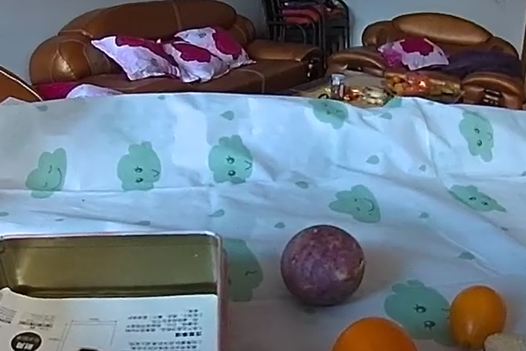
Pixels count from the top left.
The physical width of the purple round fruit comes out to 5 centimeters.
